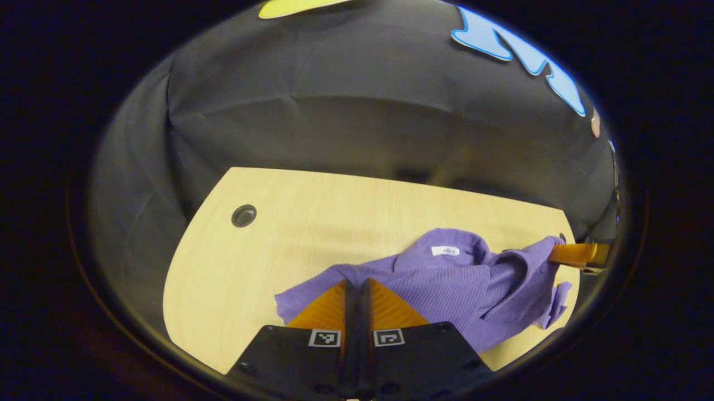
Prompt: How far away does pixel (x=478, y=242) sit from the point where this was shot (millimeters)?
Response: About 248 millimeters.

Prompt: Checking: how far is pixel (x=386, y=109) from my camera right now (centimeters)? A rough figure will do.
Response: About 27 centimeters.

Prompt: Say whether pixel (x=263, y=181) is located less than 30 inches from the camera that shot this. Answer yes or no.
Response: Yes.

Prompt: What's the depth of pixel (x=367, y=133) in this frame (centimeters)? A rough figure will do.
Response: About 31 centimeters.

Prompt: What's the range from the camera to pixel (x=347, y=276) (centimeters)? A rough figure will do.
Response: About 14 centimeters.

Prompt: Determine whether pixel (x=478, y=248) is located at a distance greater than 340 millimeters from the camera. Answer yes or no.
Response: No.

